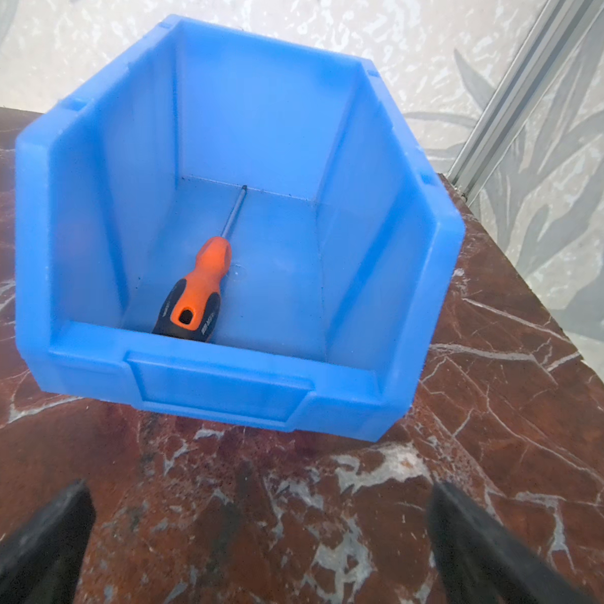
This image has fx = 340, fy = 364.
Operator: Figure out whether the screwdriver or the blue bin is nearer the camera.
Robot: The screwdriver.
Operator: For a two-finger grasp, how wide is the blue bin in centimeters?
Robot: Roughly 15.1 cm.
